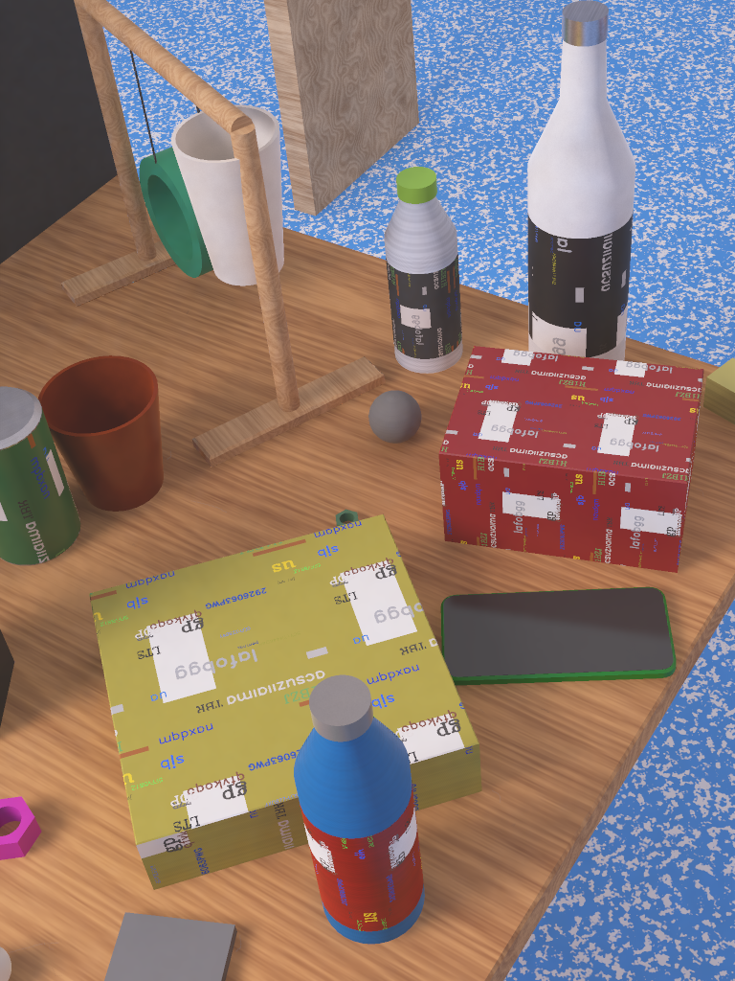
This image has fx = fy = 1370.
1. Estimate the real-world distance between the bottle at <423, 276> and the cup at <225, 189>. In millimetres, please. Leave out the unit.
183
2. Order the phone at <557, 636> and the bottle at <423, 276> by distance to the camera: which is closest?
phone
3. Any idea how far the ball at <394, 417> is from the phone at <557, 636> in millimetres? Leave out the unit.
223
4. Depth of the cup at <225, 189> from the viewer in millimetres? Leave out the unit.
935
